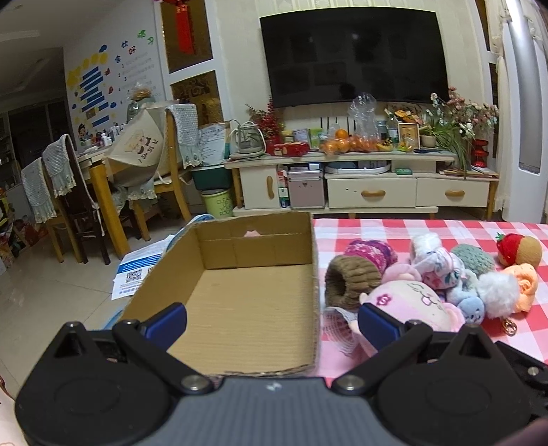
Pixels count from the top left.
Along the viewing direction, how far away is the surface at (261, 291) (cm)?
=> Roughly 40.8 centimetres from the viewpoint.
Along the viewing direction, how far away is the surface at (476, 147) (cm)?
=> Roughly 129.6 centimetres from the viewpoint.
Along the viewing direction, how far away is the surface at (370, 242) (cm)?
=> Roughly 39.5 centimetres from the viewpoint.
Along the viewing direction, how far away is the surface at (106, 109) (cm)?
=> Roughly 196.2 centimetres from the viewpoint.
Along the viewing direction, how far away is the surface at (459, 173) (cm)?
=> Roughly 125.3 centimetres from the viewpoint.
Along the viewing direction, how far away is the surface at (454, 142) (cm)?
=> Roughly 126.8 centimetres from the viewpoint.
